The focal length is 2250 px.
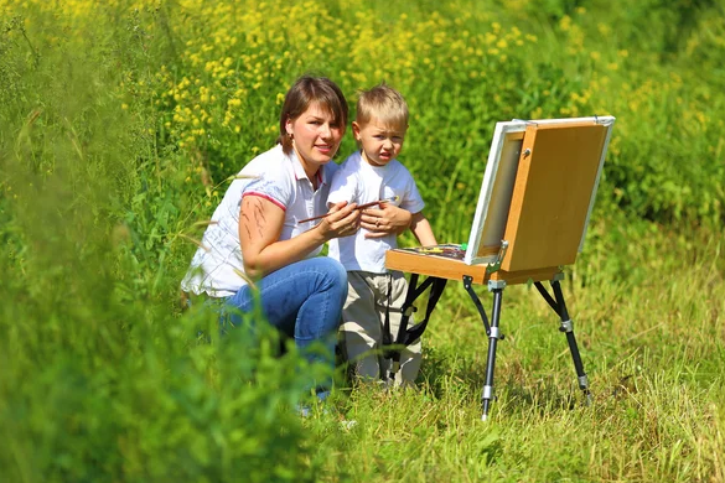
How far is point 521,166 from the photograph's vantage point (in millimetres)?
7421

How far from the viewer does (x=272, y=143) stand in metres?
10.4

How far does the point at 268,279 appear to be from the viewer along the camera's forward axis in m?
7.85

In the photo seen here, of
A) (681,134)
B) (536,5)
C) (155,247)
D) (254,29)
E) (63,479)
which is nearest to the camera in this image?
(63,479)

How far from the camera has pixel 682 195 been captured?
1301cm

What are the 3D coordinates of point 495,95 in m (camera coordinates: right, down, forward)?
(0.73, -0.80, 12.38)

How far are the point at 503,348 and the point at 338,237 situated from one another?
2.57 meters

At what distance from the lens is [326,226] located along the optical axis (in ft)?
24.7

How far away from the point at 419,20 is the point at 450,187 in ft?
9.29

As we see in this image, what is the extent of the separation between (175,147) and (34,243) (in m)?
2.87

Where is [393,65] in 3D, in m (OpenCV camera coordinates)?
(0.17, -0.96, 12.21)

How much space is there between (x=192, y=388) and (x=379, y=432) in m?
2.61

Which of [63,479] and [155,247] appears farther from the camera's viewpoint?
[155,247]

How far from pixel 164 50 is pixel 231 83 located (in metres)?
0.98

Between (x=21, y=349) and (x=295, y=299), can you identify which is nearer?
(x=21, y=349)

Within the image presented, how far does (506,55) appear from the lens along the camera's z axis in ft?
42.9

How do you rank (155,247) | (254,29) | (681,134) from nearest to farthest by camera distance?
1. (155,247)
2. (254,29)
3. (681,134)

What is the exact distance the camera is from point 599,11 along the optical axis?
59.5ft

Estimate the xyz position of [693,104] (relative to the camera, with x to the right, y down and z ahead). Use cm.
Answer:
(211, -87, 1439)

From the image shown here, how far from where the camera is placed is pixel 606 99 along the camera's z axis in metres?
14.4

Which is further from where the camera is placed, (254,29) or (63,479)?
(254,29)

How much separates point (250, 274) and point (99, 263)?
1937 millimetres

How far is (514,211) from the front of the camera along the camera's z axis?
7.48m
